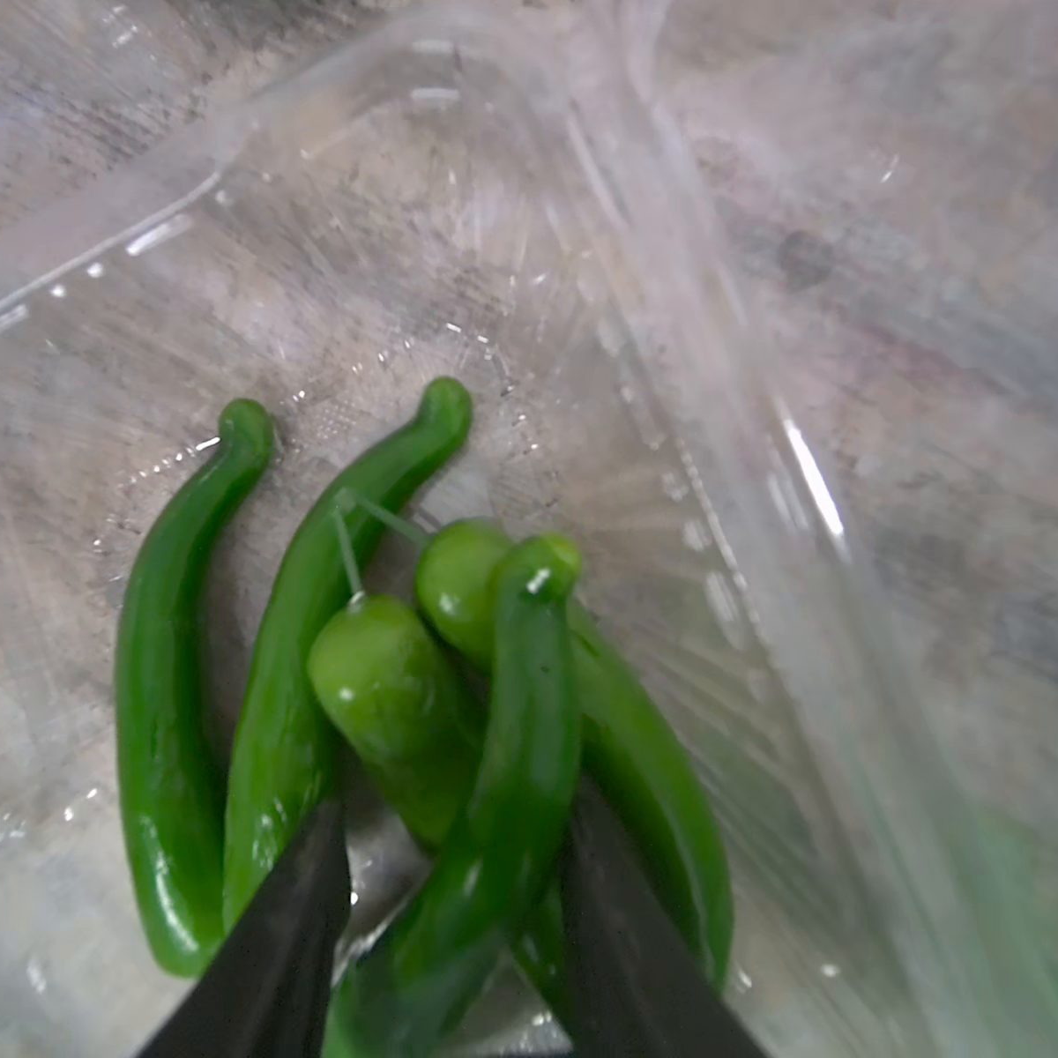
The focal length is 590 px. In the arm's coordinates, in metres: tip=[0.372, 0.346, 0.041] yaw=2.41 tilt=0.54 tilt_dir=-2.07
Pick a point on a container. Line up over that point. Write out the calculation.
Container: pixel (443, 211)
Spot straight below the gripper: (452, 844)
Gap right in the picture ≈ -0.006 m
Gap up in the picture ≈ 0.110 m
Picture right, in the arm's axes = (cos(yaw), sin(yaw)) = (cos(2.41), sin(2.41)) = (-0.744, 0.668)
Picture up, in the arm's axes = (-sin(yaw), cos(yaw)) = (-0.668, -0.744)
Move = gap right · picture right + gap up · picture up = -0.006 · (-0.744, 0.668) + 0.110 · (-0.668, -0.744) = (-0.069, -0.086) m
New position = tip + move = (0.372, 0.346) + (-0.069, -0.086) = (0.303, 0.260) m
Distance to move = √((-0.069)² + (-0.086)²) = 0.110 m
Lined up before moving (within 0.02 m)? 0.110 ≥ 0.02, so no
